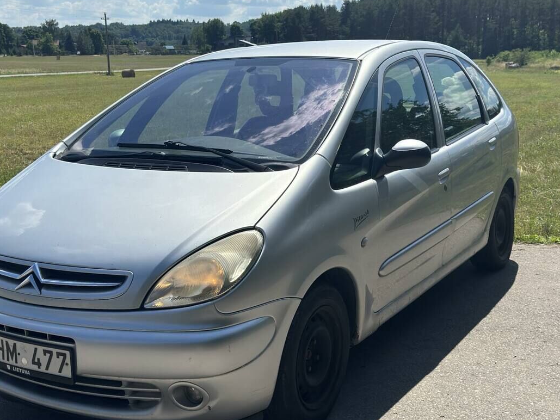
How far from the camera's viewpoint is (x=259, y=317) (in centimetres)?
261

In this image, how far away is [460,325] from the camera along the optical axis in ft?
14.2

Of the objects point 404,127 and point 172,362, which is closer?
point 172,362

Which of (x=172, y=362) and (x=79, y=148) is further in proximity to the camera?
(x=79, y=148)

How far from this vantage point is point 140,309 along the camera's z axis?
2516 mm

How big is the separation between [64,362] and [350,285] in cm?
131

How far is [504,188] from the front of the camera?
5.23 metres

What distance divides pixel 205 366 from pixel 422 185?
1783 mm

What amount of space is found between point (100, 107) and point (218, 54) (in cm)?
2300

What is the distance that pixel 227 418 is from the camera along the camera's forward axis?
2.62 meters

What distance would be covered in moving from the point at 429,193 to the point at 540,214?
404cm

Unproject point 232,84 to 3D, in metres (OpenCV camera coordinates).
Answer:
(-0.28, -0.72, 3.90)

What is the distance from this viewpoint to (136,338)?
8.08 ft

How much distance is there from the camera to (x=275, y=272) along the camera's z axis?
8.72 feet

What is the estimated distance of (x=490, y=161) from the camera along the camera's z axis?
15.5 ft

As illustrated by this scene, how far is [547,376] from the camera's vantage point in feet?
11.8

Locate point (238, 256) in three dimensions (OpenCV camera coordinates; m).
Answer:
(-0.16, 0.18, 2.62)

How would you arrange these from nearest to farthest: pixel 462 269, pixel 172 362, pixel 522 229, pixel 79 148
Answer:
pixel 172 362 < pixel 79 148 < pixel 462 269 < pixel 522 229

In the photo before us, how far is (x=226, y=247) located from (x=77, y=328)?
0.62m

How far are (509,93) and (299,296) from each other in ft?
112

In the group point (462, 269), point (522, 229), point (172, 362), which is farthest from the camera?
point (522, 229)

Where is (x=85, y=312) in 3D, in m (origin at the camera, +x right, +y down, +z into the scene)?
(-0.72, 0.38, 2.53)
